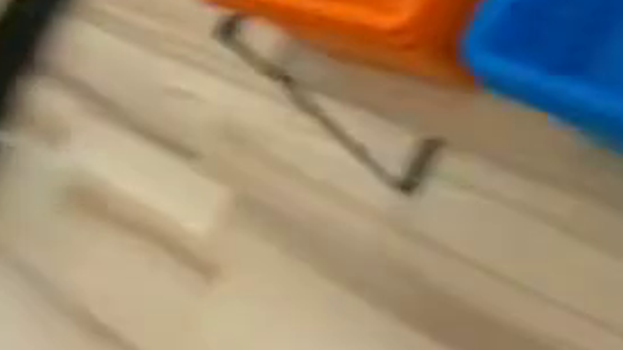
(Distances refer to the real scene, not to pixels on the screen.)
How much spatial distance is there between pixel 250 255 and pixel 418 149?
13.8 centimetres

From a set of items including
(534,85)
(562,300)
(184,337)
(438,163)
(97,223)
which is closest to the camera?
(534,85)

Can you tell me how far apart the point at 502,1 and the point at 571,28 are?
3.4 cm

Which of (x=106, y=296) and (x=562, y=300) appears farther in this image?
(x=106, y=296)

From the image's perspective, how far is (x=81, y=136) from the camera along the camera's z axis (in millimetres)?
679

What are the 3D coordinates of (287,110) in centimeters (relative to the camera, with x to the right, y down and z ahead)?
(-1.6, -4.5, 55.6)

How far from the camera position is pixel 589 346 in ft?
1.226

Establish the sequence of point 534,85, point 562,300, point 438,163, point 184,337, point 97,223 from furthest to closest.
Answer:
point 97,223, point 184,337, point 438,163, point 562,300, point 534,85

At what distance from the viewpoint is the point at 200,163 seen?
58.5 cm

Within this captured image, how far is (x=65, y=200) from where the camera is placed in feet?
2.160

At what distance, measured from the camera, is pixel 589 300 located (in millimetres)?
383

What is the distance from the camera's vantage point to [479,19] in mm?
222

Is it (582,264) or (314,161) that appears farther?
(314,161)

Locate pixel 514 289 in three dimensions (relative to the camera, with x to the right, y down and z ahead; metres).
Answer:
(0.115, 0.064, 0.409)

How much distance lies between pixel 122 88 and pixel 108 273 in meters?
0.169

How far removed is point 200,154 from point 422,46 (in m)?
0.364

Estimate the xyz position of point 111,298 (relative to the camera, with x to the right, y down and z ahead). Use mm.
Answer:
(-152, 96, 584)

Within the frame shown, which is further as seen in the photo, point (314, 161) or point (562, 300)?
point (314, 161)

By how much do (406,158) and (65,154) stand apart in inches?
13.31

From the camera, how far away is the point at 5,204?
2.312ft

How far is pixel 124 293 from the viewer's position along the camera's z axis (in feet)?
1.891

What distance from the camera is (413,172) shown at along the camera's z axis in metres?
0.476

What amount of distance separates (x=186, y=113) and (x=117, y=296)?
0.153 metres
